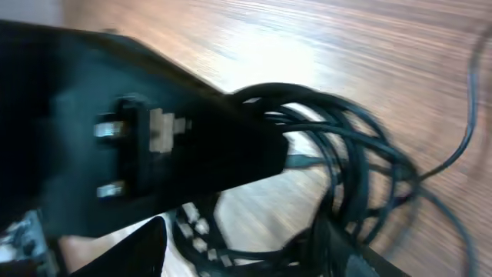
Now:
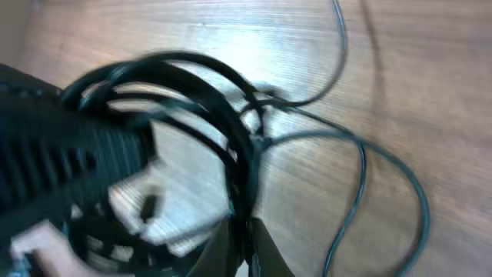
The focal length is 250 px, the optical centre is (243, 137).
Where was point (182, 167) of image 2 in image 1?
hidden
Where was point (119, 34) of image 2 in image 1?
[181, 18]
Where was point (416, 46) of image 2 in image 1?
out of view
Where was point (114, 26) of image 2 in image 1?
[178, 10]
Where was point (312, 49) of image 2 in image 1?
[385, 81]
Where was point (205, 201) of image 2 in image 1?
[236, 201]
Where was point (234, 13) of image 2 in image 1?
[308, 27]
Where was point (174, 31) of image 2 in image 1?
[240, 30]
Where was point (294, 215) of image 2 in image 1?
hidden
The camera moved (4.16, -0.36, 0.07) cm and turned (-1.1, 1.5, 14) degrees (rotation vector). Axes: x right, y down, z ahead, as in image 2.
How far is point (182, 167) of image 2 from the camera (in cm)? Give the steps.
Match in image 1: hidden, so can't triangulate
Estimated depth ≈ 28.4 cm
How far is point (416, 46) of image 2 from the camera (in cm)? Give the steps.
Match in image 1: out of view, so can't triangulate
Estimated depth ≈ 17.5 cm
